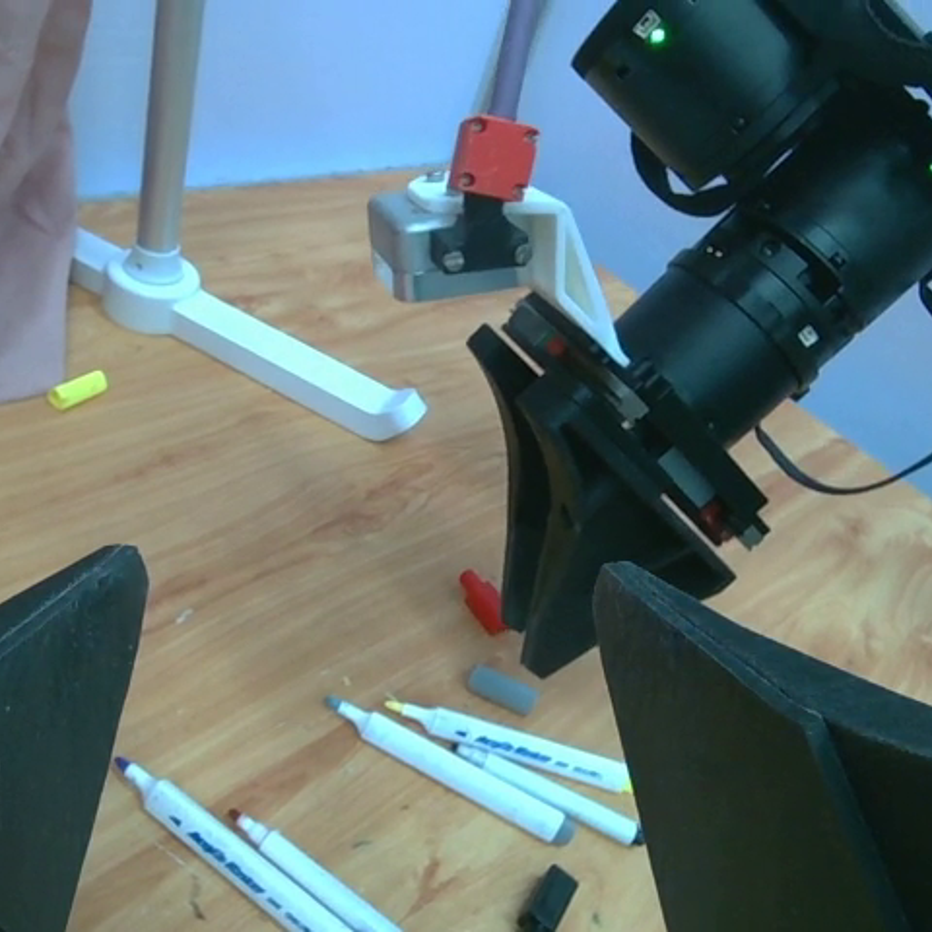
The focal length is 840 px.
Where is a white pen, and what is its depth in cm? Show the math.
Pixel: (536, 816)
Endpoints: (327, 703), (571, 836)
Size in the image = √((571 - 327)² + (836 - 703)²) = 278 px
True size ≈ 11.0 cm
Distance from the camera = focal length · true size / size in the image = 840 · 11.0 / 278 = 33.2 cm
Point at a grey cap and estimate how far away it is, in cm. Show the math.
Pixel: (492, 684)
Endpoints: (471, 676), (533, 704)
Size in the image = √((533 - 471)² + (704 - 676)²) = 68 px
True size ≈ 3.0 cm
Distance from the camera = focal length · true size / size in the image = 840 · 3.0 / 68 = 37.1 cm
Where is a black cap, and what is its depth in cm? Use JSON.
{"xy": [554, 892], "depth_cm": 30.6}
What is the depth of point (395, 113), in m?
0.786
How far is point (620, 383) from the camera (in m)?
0.234
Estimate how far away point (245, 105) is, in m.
0.673
